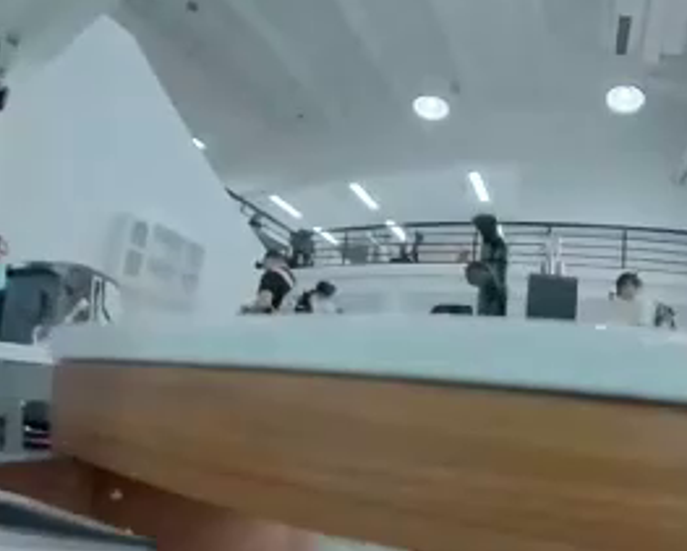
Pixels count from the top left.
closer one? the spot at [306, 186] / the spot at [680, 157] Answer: spot at [680, 157]
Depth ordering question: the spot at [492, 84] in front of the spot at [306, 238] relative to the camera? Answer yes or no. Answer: Yes
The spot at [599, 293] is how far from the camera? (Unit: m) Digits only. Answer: 5.19
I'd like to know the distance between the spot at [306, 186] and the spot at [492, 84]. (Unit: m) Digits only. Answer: 4.02
